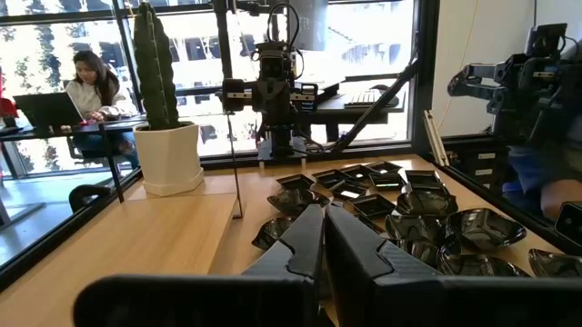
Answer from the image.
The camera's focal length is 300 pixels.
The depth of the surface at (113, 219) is 0.46 metres.
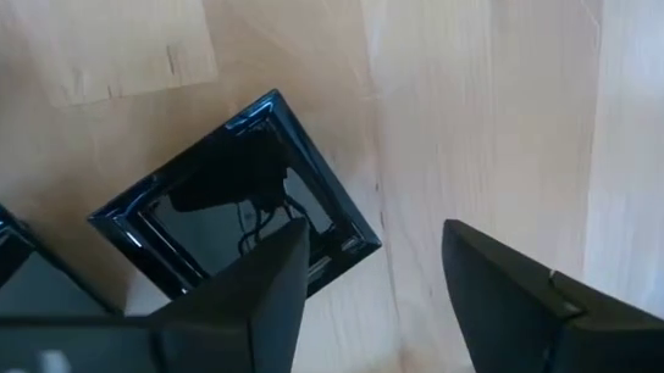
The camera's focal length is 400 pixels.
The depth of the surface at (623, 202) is 0.14 metres.
